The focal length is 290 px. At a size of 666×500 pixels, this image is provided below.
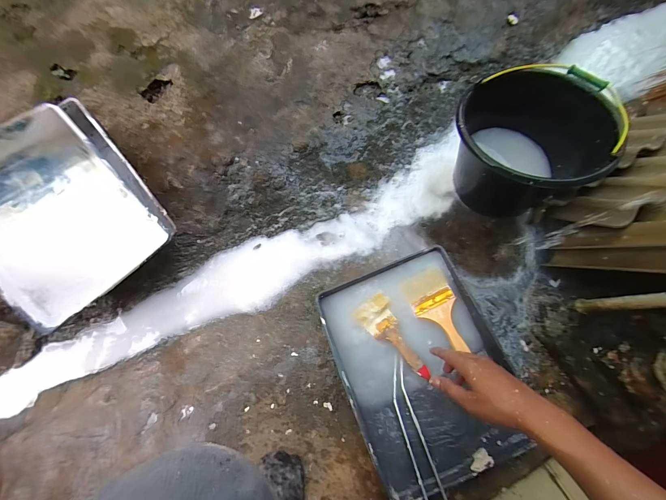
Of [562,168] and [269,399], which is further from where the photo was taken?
[562,168]

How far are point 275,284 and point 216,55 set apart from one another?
2.095 feet

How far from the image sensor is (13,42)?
0.821 metres

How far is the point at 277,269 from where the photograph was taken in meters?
0.677

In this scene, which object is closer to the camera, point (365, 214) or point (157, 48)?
point (365, 214)

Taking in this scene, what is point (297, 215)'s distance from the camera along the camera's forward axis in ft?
2.325

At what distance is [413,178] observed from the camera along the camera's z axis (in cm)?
75.2

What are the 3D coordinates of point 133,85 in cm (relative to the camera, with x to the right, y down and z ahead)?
(-52.2, -43.1, 76.9)

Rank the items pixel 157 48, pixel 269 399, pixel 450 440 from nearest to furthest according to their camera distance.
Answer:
pixel 450 440, pixel 269 399, pixel 157 48

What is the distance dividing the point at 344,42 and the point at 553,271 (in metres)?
0.766

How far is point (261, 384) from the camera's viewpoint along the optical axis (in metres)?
0.584

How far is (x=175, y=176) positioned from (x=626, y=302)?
89.1cm

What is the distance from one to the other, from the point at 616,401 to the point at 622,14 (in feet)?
3.773

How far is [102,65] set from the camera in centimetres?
79.1

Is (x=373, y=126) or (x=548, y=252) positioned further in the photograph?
(x=373, y=126)

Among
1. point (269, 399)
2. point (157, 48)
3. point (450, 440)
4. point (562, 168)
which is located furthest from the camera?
point (157, 48)

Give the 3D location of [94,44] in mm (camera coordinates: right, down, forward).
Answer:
(-655, -565, 807)

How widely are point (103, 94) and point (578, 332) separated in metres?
1.209

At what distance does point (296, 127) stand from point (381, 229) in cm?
32.6

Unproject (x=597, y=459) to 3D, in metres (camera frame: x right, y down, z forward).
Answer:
(0.275, 0.217, 0.306)

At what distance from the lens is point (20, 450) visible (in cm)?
56.9

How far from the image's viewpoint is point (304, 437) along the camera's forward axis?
548 mm

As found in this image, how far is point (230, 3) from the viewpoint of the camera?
867 mm
